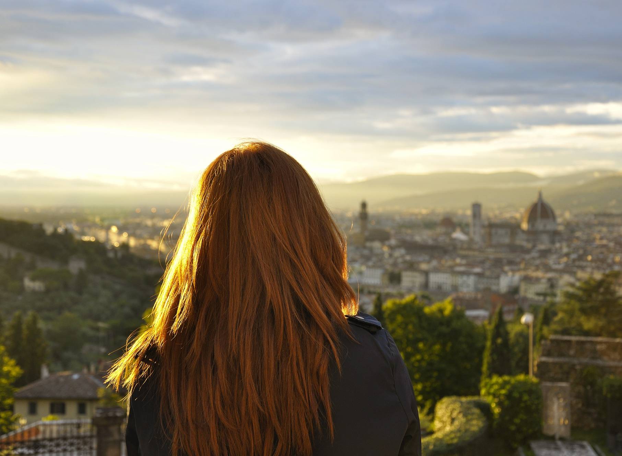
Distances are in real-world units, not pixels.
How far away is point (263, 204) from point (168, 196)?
263 feet

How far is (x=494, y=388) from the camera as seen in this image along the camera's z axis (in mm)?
7703

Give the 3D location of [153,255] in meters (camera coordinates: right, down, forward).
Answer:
(-10.93, 1.90, 41.03)

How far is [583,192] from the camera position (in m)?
79.0

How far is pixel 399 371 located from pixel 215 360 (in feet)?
0.98

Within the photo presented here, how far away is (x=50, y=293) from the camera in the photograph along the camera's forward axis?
93.2ft

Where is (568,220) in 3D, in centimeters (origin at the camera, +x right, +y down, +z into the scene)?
(3389, -93, 7769)

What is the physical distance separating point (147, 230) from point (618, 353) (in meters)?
54.3

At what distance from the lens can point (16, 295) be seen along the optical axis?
93.6 feet

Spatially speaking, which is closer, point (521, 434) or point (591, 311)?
point (521, 434)

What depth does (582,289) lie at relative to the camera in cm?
1945

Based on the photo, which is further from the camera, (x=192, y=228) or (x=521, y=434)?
(x=521, y=434)

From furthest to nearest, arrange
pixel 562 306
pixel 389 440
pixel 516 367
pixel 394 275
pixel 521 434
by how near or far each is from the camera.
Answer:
pixel 394 275 > pixel 562 306 > pixel 516 367 > pixel 521 434 > pixel 389 440

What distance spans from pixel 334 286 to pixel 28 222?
41175 mm

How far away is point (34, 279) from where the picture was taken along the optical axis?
3030 centimetres

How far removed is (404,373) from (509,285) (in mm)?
54553

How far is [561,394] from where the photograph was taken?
769cm

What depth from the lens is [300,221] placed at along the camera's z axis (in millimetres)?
996

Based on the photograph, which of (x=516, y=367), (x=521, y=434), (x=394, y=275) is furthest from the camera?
(x=394, y=275)

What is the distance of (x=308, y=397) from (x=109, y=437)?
17.1 feet

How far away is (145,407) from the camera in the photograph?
40.3 inches

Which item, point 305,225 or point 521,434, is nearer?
point 305,225

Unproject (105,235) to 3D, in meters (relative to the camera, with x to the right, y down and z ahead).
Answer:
(-17.98, 0.68, 51.69)
